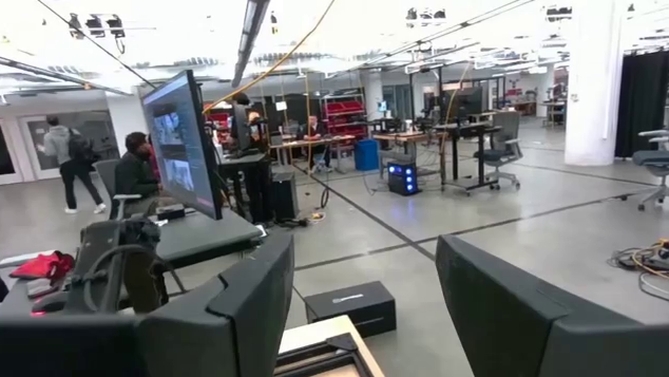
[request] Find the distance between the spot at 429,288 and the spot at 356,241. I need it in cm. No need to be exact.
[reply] roughly 115 cm
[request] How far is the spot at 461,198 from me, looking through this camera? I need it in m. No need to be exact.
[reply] The camera is 4.75 m from the spot at 461,198.
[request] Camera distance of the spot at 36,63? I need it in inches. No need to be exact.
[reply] Somewhere near 178 in.
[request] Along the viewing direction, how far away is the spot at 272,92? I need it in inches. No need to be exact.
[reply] It's 225 in away.
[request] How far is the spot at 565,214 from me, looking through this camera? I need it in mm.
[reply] Roughly 3848 mm.
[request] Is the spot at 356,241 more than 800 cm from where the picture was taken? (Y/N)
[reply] N.
